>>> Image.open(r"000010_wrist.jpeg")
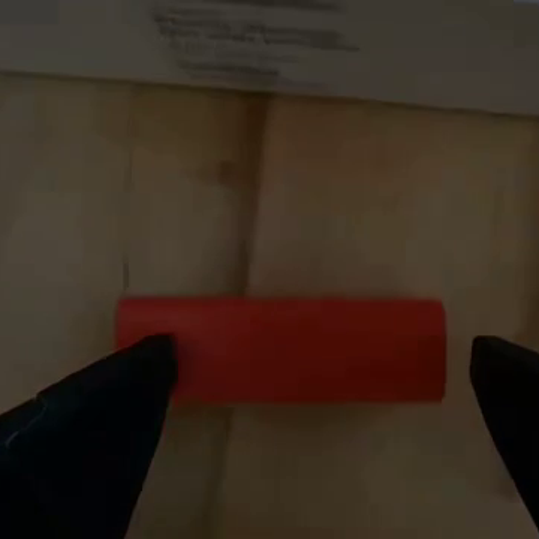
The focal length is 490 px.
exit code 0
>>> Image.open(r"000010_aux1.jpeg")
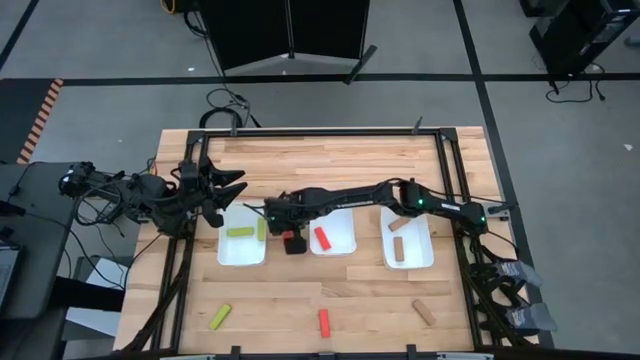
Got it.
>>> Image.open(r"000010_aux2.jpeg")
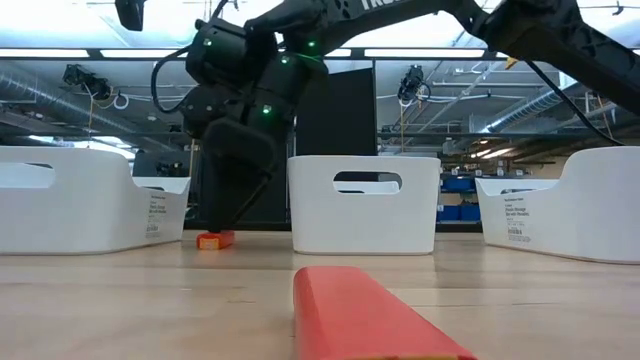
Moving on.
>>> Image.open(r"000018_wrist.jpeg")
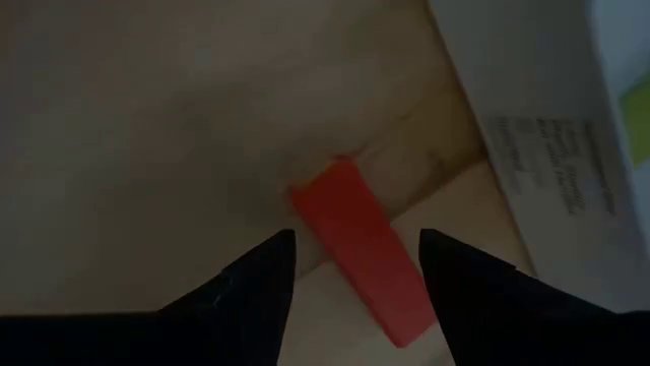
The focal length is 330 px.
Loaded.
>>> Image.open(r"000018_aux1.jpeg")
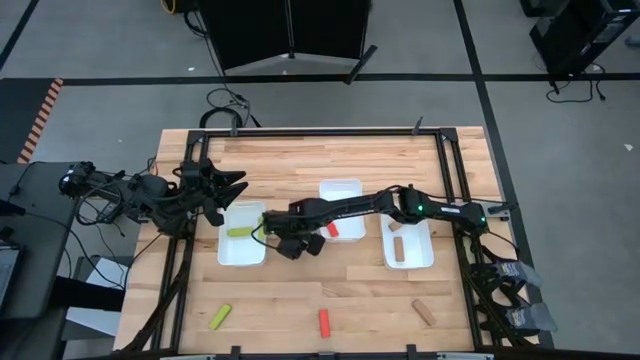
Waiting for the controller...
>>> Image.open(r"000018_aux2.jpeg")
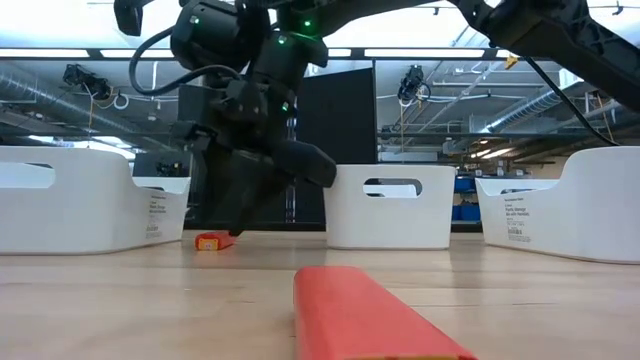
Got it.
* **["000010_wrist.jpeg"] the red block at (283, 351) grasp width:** 1 in.
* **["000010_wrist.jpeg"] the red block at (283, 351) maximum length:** 2 in.
